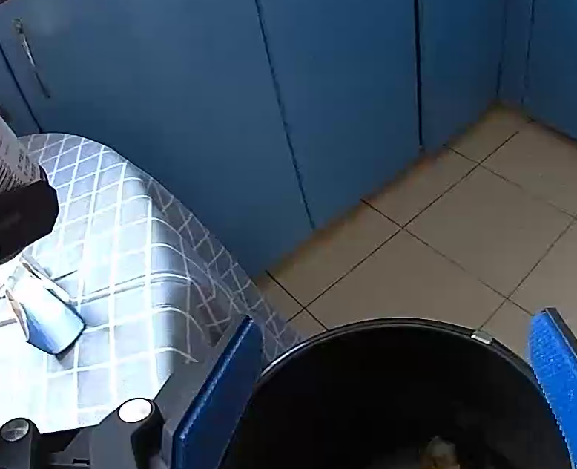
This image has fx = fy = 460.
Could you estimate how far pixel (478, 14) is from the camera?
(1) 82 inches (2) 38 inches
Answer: 2
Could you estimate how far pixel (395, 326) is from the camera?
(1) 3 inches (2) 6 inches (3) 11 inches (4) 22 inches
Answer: 3
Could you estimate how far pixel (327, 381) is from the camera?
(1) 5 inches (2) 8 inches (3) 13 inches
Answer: 3
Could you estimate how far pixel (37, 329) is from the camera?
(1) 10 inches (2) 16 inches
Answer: 1
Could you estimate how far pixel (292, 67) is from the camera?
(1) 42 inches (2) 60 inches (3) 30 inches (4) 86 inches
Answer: 3
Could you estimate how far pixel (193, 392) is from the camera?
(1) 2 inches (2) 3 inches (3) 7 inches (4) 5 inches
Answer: 2
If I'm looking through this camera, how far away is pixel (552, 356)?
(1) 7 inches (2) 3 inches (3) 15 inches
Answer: 2
